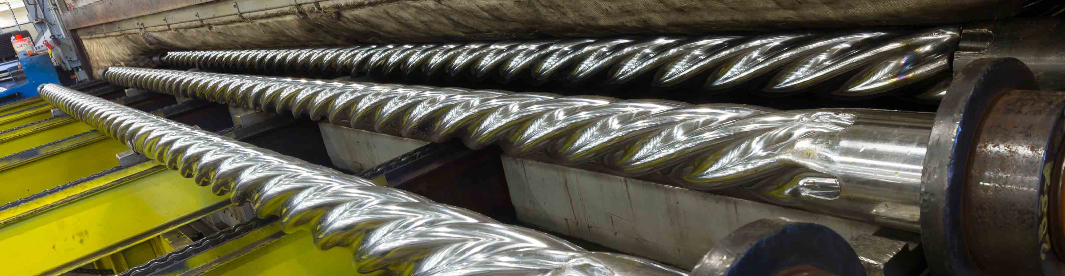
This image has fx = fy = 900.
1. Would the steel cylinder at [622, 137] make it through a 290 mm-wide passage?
yes
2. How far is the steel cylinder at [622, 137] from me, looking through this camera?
2.556 m
